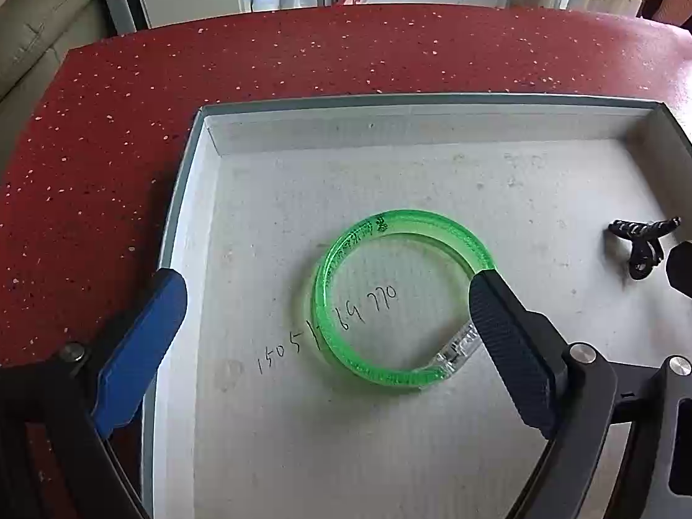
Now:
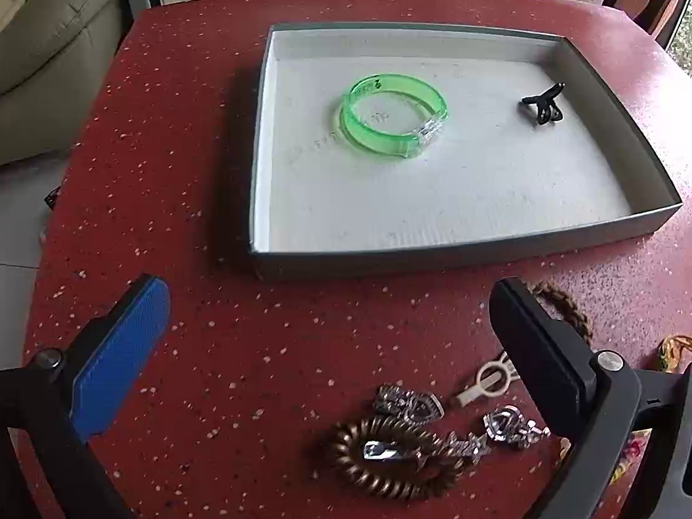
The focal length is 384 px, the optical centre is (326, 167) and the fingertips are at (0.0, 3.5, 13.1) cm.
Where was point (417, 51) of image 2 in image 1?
[448, 134]
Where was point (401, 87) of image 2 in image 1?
[421, 229]
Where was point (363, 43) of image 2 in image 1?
[361, 123]
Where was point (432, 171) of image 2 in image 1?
[462, 410]
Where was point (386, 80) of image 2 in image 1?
[396, 219]
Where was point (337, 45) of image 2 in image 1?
[317, 129]
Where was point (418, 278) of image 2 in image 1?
out of view
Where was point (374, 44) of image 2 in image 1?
[379, 125]
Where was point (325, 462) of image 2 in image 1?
out of view
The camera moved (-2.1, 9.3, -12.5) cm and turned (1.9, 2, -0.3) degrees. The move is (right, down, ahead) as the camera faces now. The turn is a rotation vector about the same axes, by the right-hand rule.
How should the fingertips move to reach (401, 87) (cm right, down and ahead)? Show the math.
In image 1: (421, 229)
Lens distortion: small
Corrected for the turn = (421, 229) rotated by (-1.9, -2, 0.3) degrees = (407, 242)
Disparity in y = 242 - 87 = 155 px
Pixels from centre = 242 - 167 = 75 px
Depth = (focal length × move down - pixels from centre × move ahead) / disparity = (384 × 9.3 - 75 × (-12.5)) / 155 = (3571.2 - (-937.5)) / 155 = 4508.7 / 155 = 29.1 cm
Right of the camera ≈ 5.8 cm
Down from the camera ≈ -6.2 cm
From the fingertips = (right, down, depth) - fingertips = (5.8, -6.2, 29.1) - (0.0, 3.5, 13.1) = (5.8, -9.7, 16.0) cm
Would closing now pinch that exact spot? no
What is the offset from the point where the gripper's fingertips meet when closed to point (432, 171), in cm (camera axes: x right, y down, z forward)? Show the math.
In image 1: (462, 410)
Lens distortion: too large to triangulate
Estimated depth ≈ 24.1 cm
Right of the camera ≈ 6.8 cm
Down from the camera ≈ 0.2 cm
From the fingertips = (right, down, depth) - fingertips = (6.8, 0.2, 24.1) - (0.0, 3.5, 13.1) = (6.8, -3.3, 11.0) cm
Would closing now pinch that exact spot? no
